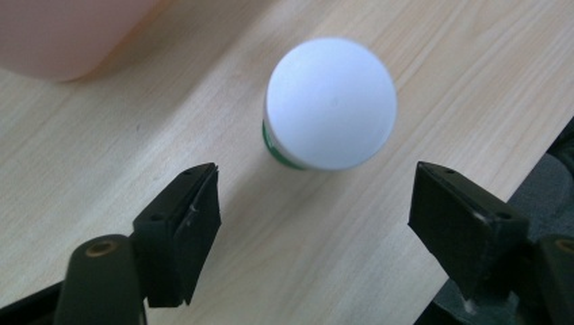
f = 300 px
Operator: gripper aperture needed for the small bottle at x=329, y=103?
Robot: About 40 millimetres.
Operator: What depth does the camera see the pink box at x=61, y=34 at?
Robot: About 99 millimetres.
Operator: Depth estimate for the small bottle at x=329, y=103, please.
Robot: About 86 millimetres.
